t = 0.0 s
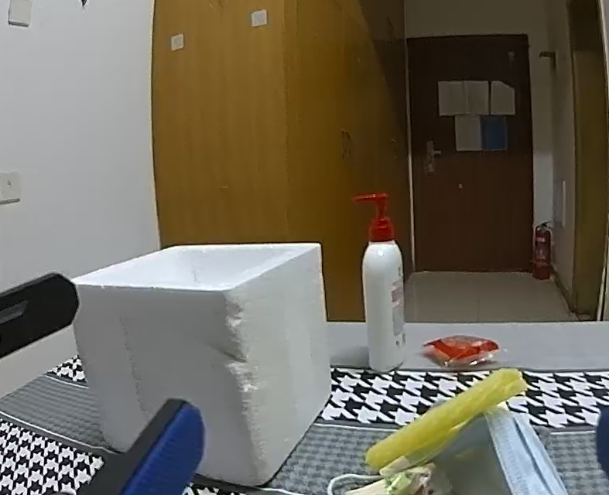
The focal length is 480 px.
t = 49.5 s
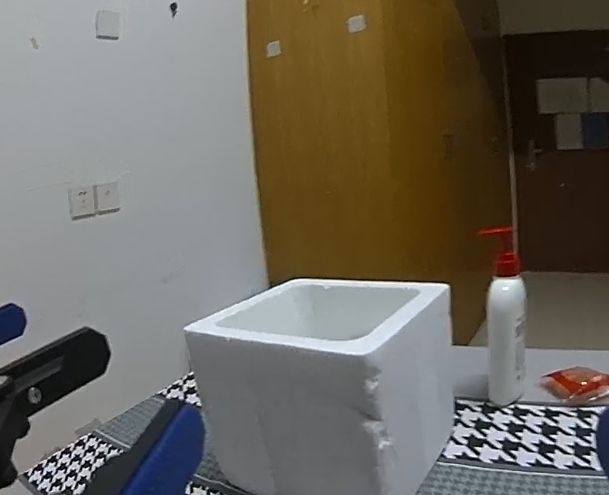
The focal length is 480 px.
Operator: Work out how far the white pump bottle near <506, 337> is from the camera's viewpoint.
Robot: 1.5 ft
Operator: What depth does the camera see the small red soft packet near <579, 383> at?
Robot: 1.5 ft
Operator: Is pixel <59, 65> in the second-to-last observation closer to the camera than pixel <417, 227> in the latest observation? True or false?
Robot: true
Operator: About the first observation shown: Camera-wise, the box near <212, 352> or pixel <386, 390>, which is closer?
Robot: the box near <212, 352>
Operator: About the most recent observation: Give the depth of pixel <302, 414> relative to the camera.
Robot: 1.1 ft
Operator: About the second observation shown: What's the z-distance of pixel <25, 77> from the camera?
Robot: 3.5 ft
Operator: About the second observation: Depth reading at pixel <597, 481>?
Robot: 1.0 ft
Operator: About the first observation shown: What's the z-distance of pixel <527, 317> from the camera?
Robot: 8.8 ft
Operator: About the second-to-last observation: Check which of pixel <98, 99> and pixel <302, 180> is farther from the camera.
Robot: pixel <302, 180>
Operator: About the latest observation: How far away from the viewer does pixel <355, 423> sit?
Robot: 1.0 ft
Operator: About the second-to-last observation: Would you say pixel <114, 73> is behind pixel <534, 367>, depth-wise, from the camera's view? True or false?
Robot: true
